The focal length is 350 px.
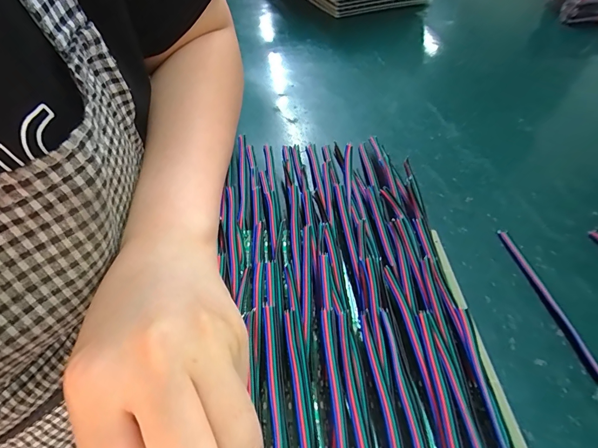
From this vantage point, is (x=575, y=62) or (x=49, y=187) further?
(x=575, y=62)

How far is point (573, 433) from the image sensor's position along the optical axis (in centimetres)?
17.1

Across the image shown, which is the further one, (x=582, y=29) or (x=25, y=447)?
(x=582, y=29)

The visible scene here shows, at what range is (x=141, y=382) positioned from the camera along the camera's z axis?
0.102 meters

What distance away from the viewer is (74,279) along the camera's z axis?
140 millimetres

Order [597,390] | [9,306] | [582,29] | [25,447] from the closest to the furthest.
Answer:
[9,306] → [597,390] → [25,447] → [582,29]

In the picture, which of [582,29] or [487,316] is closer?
[487,316]

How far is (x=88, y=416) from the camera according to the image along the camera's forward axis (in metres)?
0.100

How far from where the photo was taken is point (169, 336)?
0.361 ft

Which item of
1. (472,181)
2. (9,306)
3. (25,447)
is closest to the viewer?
(9,306)

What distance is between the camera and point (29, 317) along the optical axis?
0.131 metres

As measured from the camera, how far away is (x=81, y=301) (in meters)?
0.148

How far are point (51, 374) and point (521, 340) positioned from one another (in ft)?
0.889

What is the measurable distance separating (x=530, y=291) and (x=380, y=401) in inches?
4.73

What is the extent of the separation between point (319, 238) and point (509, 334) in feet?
0.380

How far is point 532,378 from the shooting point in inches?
7.37

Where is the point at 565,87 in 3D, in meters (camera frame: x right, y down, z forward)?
(0.477, -0.248, 0.679)

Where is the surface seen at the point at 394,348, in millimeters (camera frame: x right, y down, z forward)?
(47, 63, 181)

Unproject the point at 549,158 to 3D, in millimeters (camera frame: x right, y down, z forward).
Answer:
(584, -155, 881)

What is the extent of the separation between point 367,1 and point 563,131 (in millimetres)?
546

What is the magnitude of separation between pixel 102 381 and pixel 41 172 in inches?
2.92

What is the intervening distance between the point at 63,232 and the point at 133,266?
1.23 inches

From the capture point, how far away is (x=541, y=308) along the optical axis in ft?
0.700
